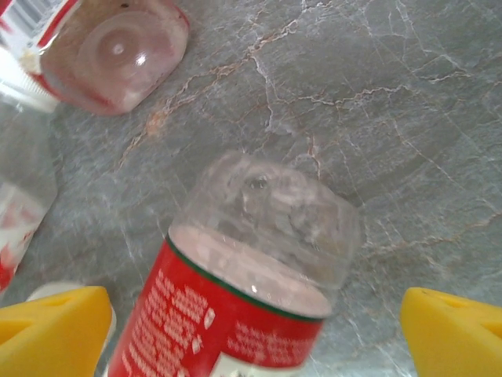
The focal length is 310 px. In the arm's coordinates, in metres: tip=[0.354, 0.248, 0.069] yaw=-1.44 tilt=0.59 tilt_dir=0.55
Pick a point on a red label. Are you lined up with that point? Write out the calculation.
Red label: at (192, 323)
Spot straight below the gripper: (255, 301)
Gap right in the picture ≈ -0.017 m
Gap up in the picture ≈ -0.005 m
Picture right, in the arm's axes = (cos(yaw), sin(yaw)) = (cos(-1.44), sin(-1.44)) = (0.130, -0.991)
Picture up, in the arm's axes = (-sin(yaw), cos(yaw)) = (0.991, 0.130)
Move = gap right * picture right + gap up * picture up = -0.017 * (0.130, -0.991) + (-0.005) * (0.991, 0.130) = (-0.007, 0.016) m
New position = tip + move = (0.354, 0.248) + (-0.007, 0.016) = (0.347, 0.264) m
Distance to move = sqrt((-0.007)^2 + 0.016^2) = 0.017 m
Lined up (within 0.02 m)? 0.017 < 0.02, so yes
